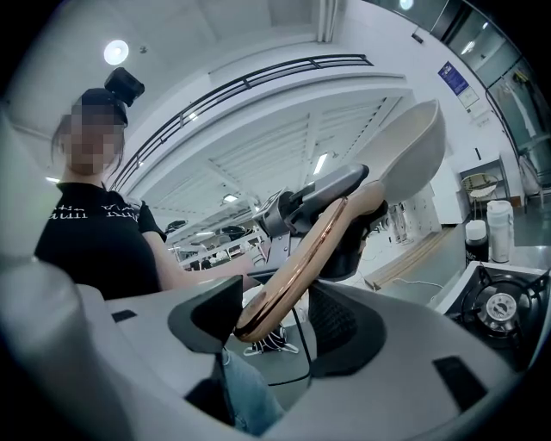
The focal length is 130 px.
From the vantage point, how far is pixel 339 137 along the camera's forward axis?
2.72 metres

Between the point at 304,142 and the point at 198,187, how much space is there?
2403mm

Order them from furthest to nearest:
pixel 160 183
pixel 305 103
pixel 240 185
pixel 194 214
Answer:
pixel 194 214, pixel 240 185, pixel 160 183, pixel 305 103

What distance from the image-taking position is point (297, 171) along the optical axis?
3.98 m

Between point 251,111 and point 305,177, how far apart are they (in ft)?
11.13

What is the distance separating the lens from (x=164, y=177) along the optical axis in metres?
1.40

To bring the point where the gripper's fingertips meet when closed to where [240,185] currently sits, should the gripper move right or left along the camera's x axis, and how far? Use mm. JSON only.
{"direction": "left", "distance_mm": 894}

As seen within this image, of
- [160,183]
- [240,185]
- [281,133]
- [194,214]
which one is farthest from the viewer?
[194,214]

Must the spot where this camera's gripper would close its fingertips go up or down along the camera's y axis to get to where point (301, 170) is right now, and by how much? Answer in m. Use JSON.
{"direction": "up", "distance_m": 1.481}

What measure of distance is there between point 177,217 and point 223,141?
9.654 ft

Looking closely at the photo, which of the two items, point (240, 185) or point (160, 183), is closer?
point (160, 183)

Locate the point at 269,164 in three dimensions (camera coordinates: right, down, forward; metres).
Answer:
(-0.194, -1.181, 2.860)

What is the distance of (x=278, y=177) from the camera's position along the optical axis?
3.77 meters

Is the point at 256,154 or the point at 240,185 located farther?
the point at 240,185

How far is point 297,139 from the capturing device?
2.29m

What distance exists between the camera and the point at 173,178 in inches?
59.46

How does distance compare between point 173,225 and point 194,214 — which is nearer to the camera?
point 173,225

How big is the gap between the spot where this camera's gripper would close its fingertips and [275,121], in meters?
1.74

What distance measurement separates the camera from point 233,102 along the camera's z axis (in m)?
1.18

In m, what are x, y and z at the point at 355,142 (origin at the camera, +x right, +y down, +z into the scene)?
(2.291, -2.186, 3.214)

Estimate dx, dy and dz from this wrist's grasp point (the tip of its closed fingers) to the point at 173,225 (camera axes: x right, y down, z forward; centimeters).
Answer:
(-150.9, 7.4, 149.8)

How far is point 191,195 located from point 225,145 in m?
1.78

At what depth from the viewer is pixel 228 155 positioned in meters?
1.98

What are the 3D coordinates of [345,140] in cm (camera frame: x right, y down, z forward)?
(182.8, -203.2, 297.8)

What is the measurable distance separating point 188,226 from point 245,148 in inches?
58.93

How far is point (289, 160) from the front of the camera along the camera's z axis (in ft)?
10.04

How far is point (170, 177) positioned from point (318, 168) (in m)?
3.23
